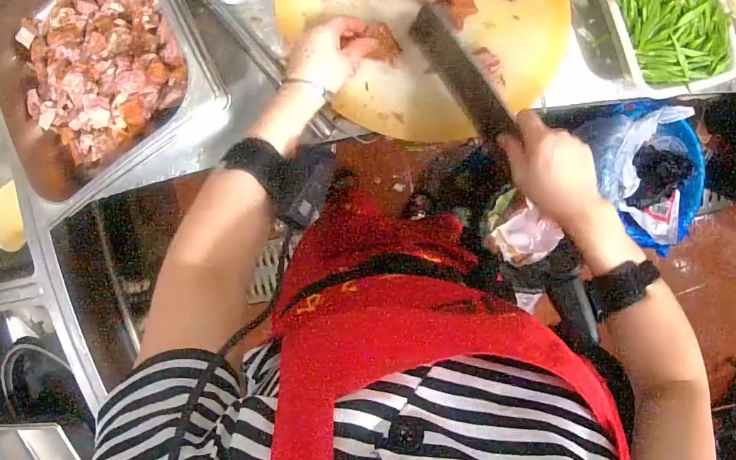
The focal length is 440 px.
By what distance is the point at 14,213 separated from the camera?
0.633m

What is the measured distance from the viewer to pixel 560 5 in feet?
1.469

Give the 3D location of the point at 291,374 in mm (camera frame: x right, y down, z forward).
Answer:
(-40, 75, 215)

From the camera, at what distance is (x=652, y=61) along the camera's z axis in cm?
43.5

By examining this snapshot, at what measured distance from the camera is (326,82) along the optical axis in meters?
0.406

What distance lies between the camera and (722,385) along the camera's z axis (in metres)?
1.439

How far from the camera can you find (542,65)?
1.545 feet

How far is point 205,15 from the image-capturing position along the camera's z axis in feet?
1.598

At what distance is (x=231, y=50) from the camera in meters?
0.498

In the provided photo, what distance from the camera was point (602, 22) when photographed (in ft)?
1.595

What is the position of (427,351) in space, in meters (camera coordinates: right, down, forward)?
(0.034, 0.070, 0.243)
